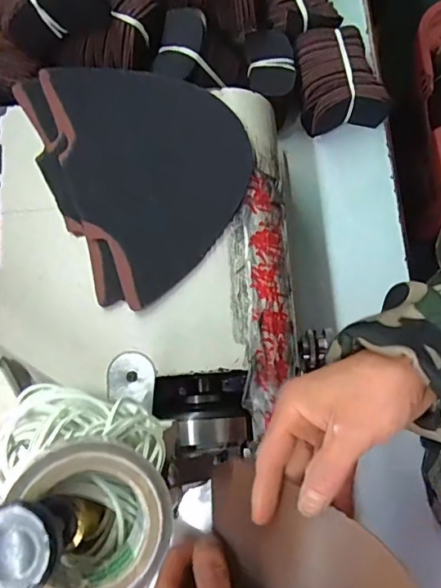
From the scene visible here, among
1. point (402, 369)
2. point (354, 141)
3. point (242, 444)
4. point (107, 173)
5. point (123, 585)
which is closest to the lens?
point (123, 585)

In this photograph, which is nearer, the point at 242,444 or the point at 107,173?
the point at 242,444

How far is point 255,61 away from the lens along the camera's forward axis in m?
0.493

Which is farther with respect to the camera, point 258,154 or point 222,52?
point 222,52

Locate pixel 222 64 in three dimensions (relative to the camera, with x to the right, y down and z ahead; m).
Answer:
(0.002, -0.214, 0.467)

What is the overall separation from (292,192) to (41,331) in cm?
29.7

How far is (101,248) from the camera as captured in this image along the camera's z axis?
37.0 centimetres

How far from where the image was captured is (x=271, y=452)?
30.1 centimetres

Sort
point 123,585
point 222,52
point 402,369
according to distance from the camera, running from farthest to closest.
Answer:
point 222,52 > point 402,369 > point 123,585

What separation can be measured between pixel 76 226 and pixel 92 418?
22.7 cm

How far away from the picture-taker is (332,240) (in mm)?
520

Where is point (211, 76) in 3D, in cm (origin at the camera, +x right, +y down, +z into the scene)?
(-0.8, -19.9, 45.9)

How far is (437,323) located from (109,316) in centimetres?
22.3

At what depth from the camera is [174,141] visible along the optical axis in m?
0.387

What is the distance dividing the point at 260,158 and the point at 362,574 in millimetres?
301

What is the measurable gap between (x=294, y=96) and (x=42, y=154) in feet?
0.876

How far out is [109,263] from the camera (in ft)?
1.207

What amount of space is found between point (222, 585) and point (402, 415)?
0.462 feet

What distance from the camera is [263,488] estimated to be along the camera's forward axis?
0.303 m

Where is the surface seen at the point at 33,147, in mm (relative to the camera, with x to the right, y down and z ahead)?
(-146, -114, 394)

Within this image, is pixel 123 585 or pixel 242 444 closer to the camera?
pixel 123 585

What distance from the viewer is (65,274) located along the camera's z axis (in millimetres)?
376

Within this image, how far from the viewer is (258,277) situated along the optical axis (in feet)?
1.203
